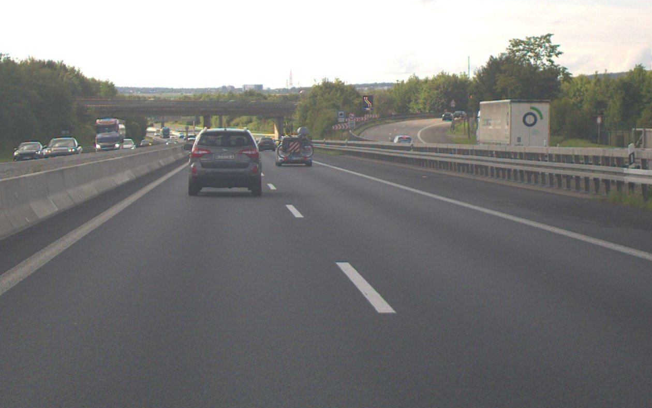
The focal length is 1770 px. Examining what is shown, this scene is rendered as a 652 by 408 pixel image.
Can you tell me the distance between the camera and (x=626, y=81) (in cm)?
4641

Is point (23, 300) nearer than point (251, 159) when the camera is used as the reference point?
Yes

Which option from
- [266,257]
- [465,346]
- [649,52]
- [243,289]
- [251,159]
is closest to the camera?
[465,346]

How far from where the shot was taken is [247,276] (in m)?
19.1

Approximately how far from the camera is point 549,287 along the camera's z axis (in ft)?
58.9

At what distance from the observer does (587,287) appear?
17.8m

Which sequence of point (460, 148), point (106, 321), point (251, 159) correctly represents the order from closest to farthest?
point (106, 321) < point (251, 159) < point (460, 148)

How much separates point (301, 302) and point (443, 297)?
1441 mm

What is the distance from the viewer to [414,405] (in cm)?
1020

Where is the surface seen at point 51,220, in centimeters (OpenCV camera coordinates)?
(-456, 27, 2936)

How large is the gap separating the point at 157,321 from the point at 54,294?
8.96ft

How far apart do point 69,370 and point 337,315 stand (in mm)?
4067

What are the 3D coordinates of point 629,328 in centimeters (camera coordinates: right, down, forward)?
(241, 98, 1420)

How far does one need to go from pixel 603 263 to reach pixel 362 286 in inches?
177

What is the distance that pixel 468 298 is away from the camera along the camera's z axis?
651 inches

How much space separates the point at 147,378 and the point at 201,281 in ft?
24.2

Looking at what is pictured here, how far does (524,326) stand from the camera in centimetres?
1431

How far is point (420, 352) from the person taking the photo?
40.5ft

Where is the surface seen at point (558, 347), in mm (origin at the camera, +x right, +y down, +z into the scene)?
(1663, 1019, 12788)

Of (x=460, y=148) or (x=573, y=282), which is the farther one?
(x=460, y=148)

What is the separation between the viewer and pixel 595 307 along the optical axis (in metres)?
15.8

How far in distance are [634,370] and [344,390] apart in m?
2.09

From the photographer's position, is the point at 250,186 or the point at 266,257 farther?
the point at 250,186
